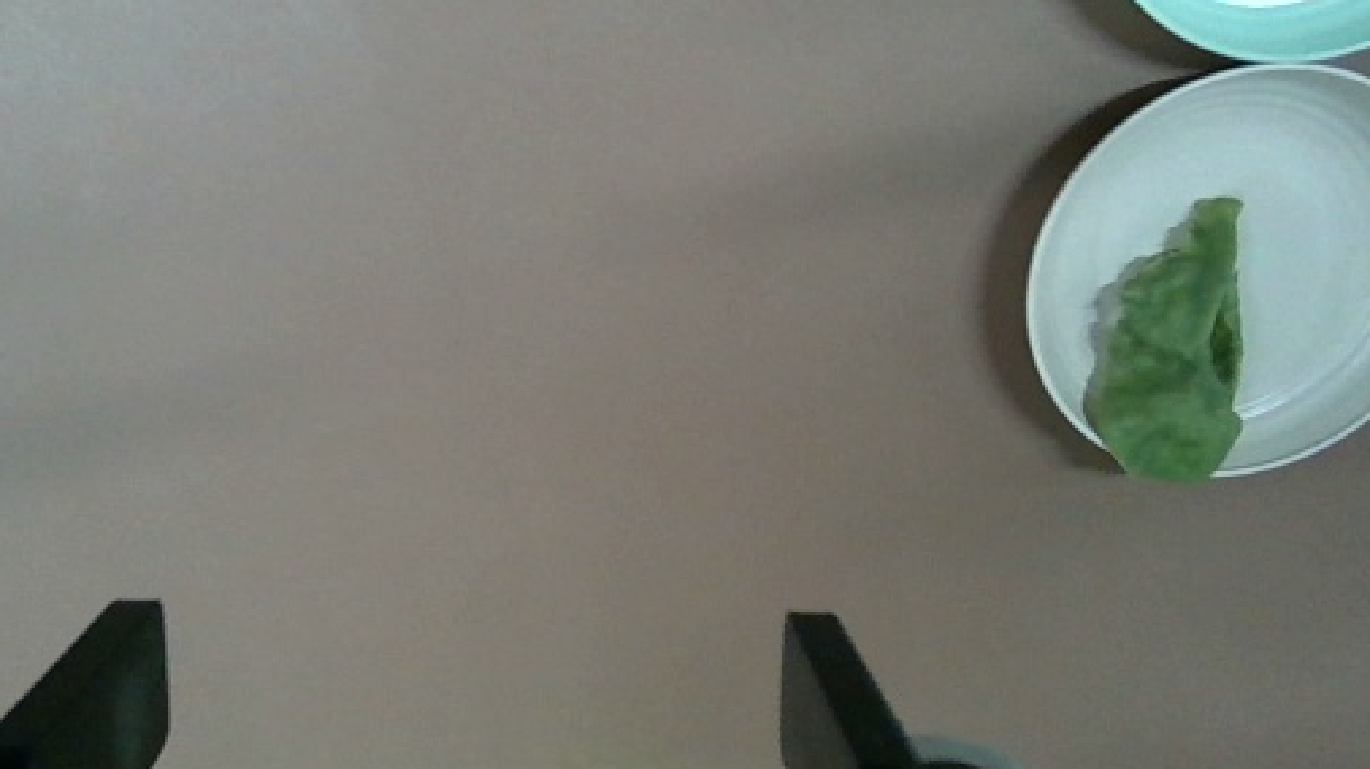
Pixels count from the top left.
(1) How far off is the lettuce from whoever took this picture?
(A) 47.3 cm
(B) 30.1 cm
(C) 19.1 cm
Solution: A
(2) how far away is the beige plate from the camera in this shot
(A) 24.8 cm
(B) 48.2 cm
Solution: B
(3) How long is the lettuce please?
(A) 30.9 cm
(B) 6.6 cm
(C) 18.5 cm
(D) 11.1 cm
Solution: D
